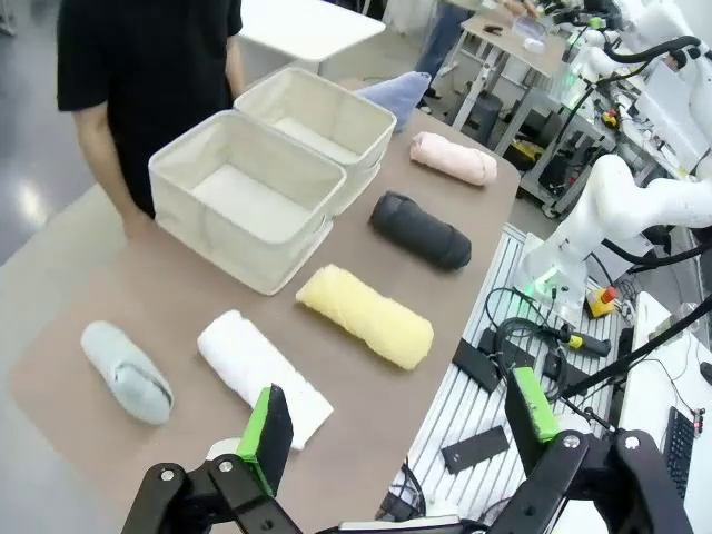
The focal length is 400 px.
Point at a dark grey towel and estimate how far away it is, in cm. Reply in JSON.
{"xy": [398, 219], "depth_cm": 75.6}
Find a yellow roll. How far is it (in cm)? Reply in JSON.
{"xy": [396, 333], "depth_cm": 61.5}
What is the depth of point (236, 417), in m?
0.544
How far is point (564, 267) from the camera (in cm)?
94.6
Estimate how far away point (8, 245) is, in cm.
140.2
